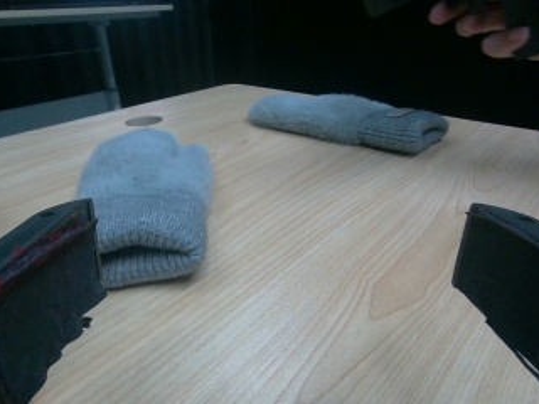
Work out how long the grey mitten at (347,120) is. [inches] 8.3
